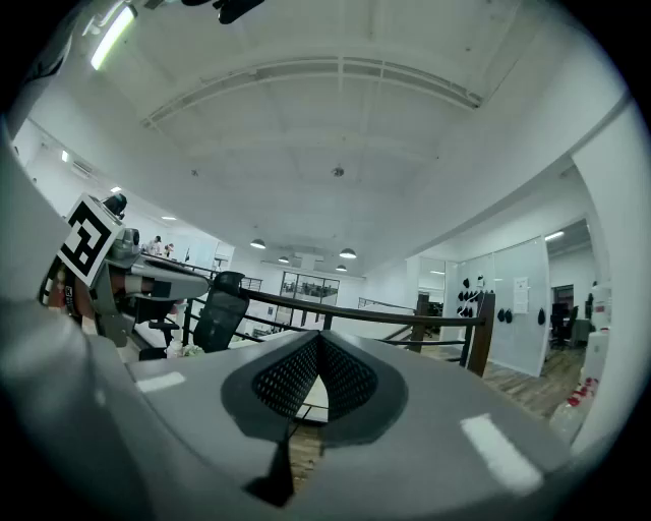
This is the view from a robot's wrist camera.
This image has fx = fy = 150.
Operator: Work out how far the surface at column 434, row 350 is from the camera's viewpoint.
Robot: The camera is 2.8 m from the surface at column 434, row 350.
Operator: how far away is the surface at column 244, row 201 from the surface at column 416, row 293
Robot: Looks like 5.2 m.
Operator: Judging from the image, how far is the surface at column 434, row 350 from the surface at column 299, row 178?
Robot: I get 5.0 m.
